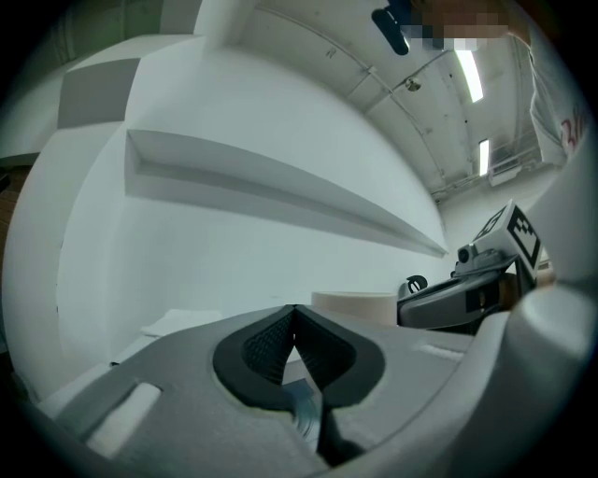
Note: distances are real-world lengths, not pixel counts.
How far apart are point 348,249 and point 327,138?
0.608 meters

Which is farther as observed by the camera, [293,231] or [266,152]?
[293,231]

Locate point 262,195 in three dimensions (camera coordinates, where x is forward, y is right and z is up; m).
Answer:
(0.560, -0.141, 0.168)

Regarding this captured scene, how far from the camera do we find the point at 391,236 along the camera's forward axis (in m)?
1.060

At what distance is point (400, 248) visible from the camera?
1118 millimetres

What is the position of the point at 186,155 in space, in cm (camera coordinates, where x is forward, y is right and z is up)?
(36.8, -37.5, 27.7)

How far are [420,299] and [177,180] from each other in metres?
0.670

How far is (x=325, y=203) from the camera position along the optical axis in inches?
28.63

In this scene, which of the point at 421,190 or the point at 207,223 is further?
the point at 421,190

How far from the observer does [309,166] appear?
502mm

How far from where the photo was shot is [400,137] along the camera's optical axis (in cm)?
170.6

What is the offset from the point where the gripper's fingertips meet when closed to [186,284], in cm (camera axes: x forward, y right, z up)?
(24.3, -34.3, -9.4)

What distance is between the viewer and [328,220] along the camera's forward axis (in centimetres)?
71.3

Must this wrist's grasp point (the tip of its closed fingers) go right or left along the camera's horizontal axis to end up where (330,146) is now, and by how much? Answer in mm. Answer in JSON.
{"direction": "right", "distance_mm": 164}

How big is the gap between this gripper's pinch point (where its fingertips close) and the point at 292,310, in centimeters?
1.4

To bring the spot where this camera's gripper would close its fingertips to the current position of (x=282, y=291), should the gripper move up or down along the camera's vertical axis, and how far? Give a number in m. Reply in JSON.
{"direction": "down", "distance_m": 0.155}

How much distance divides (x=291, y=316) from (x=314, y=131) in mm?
774

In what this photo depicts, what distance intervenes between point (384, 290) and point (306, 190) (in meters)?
0.838

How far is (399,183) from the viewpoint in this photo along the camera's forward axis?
111.9 centimetres

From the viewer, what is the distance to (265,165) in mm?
458

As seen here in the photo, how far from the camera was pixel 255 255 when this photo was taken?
1.604ft

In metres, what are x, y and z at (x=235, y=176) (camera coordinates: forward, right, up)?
(0.515, -0.241, 0.238)

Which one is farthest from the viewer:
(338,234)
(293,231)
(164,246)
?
(338,234)

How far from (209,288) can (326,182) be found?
575 millimetres

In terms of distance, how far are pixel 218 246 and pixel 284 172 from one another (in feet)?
1.153

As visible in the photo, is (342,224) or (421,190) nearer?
(342,224)

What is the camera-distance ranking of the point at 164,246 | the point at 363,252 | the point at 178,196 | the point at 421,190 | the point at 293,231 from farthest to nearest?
the point at 421,190, the point at 363,252, the point at 293,231, the point at 178,196, the point at 164,246
